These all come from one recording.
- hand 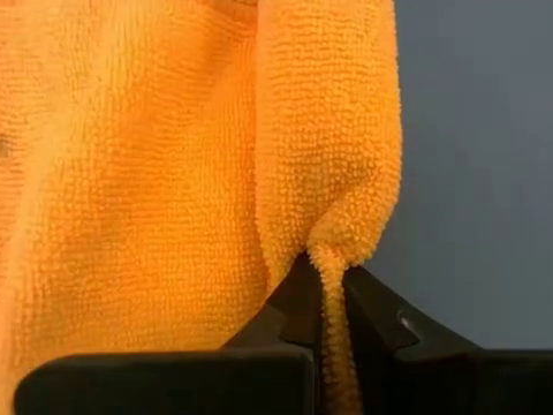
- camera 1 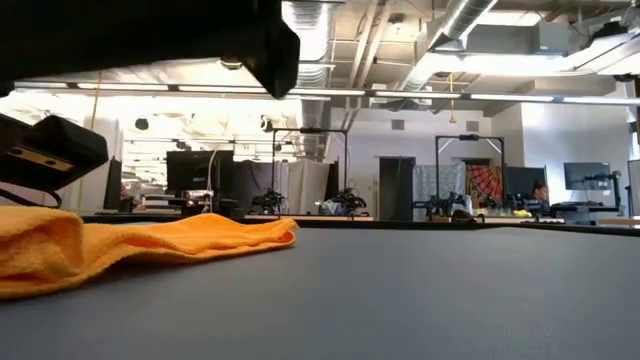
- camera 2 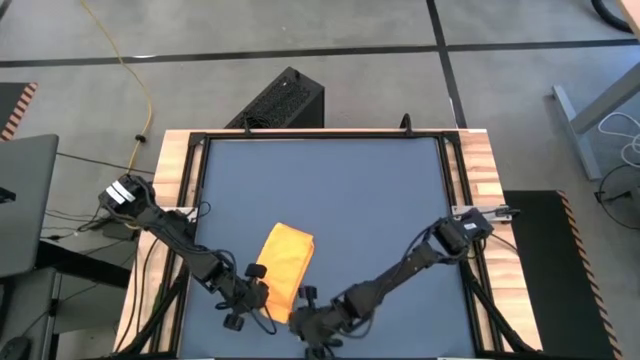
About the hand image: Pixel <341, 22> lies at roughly 10.0cm from the camera.
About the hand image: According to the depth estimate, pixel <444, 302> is 12.9cm from the camera.
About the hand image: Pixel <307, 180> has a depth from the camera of 10.0cm.
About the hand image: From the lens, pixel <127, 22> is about 11.6cm away.
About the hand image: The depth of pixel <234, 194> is 11.7cm.
